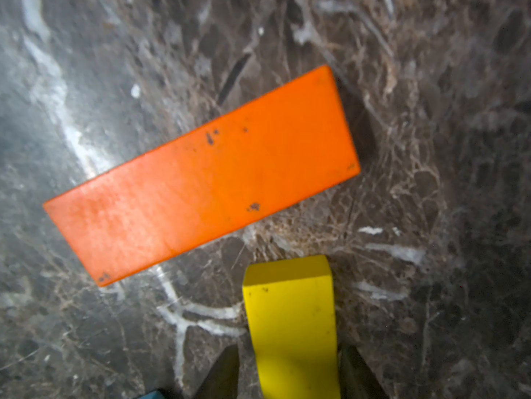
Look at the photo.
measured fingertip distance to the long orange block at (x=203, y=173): 2.8 inches
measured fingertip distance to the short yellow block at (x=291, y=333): 0.7 inches
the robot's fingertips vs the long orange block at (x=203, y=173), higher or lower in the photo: lower
